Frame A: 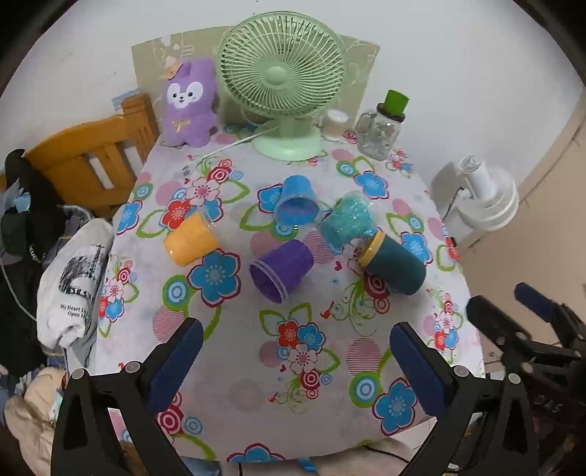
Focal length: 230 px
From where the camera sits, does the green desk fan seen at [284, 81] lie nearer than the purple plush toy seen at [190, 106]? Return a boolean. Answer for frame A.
true
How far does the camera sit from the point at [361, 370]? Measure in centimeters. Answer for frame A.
28.9 cm
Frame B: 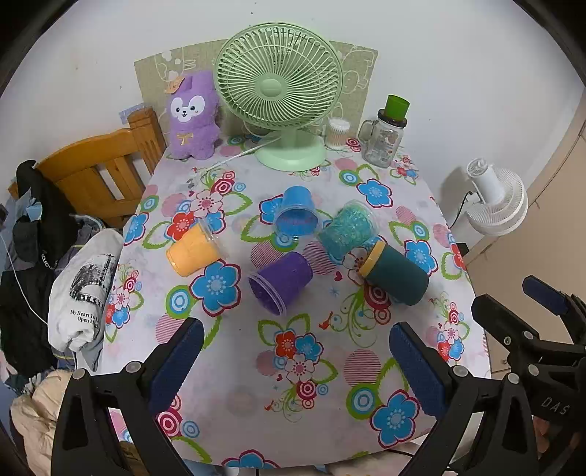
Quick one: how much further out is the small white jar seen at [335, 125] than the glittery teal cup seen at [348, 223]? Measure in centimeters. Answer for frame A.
15.0 cm
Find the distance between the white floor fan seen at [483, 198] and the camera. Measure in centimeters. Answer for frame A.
57.9 cm
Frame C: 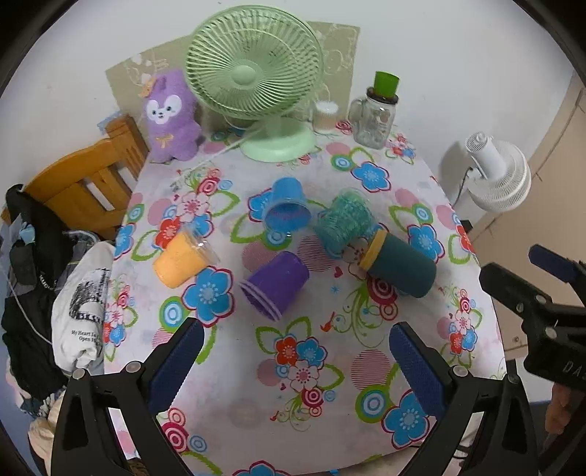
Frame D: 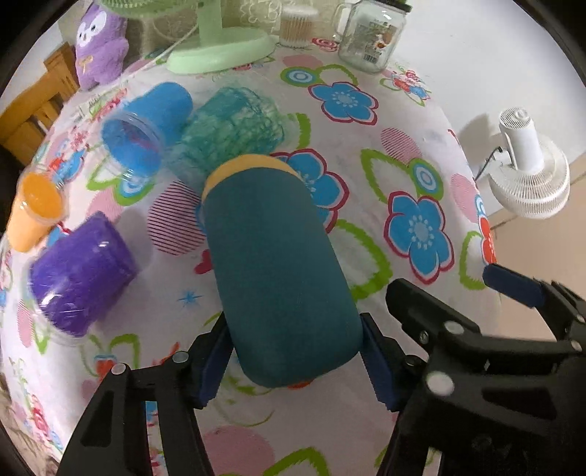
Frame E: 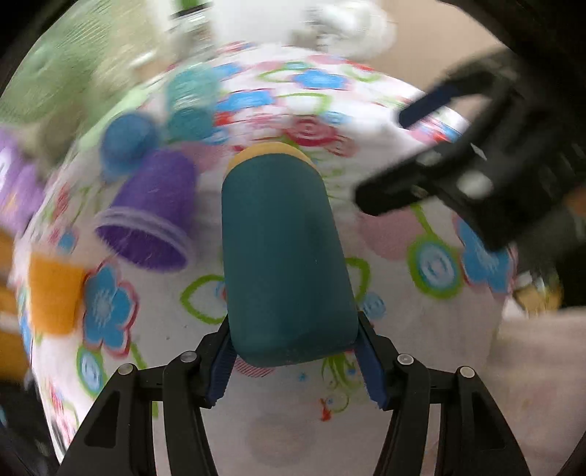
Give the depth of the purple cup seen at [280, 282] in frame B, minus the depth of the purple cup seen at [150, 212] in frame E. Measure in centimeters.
17.8 cm
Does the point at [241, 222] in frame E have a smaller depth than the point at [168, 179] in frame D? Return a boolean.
true
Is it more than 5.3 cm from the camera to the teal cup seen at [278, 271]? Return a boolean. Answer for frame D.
true
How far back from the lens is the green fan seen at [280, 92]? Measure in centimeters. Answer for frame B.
28.3 cm
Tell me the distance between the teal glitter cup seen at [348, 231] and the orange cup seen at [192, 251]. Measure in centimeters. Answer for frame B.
23.6 cm
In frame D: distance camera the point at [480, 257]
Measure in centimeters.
18.1 cm
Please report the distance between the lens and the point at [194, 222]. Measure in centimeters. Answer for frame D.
15.7 cm
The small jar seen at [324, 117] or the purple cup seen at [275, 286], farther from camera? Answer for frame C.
the small jar
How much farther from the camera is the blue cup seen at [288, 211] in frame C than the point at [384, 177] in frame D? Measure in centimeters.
18.2 cm
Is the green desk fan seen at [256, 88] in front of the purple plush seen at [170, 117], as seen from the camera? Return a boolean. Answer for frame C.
true
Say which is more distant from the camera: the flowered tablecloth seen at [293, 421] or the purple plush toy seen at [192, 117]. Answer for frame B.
the purple plush toy
